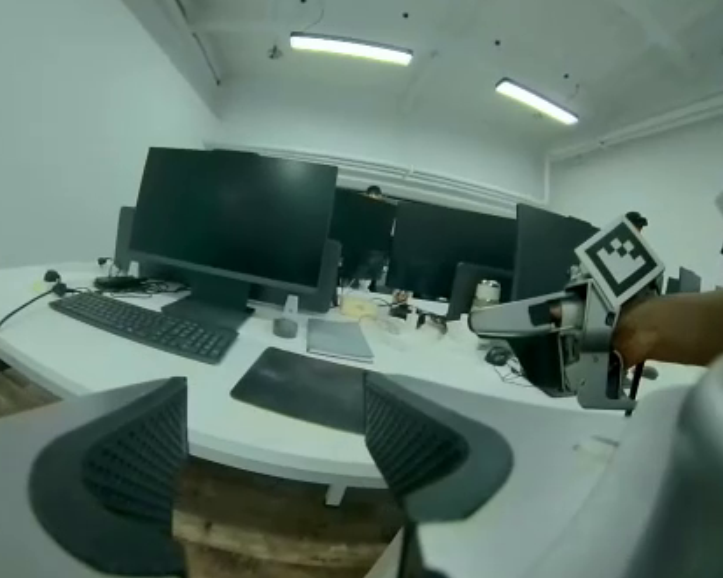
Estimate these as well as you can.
From this vantage point, how far off is the spot at pixel <324, 39>? Answer in metres. Answer: approximately 1.81 metres
For this image, determine the depth of the spot at pixel <315, 46>. Answer in metres. Answer: approximately 1.88 metres
How far away from the viewer does the spot at pixel <237, 121> sit? Answer in metres. Answer: approximately 2.93 metres
Measure the straight-line distance from the spot at pixel <189, 156> to the spot at pixel <443, 225>. Answer in metres. Answer: approximately 0.96 metres
Is the spot at pixel <189, 156> nearer to the point the photo was taken from than the spot at pixel <172, 27>? True or false? Answer: true
I'm trying to figure out if the spot at pixel <67, 391> or the spot at pixel <443, 225> is closer to the camera. Which? Answer: the spot at pixel <67, 391>
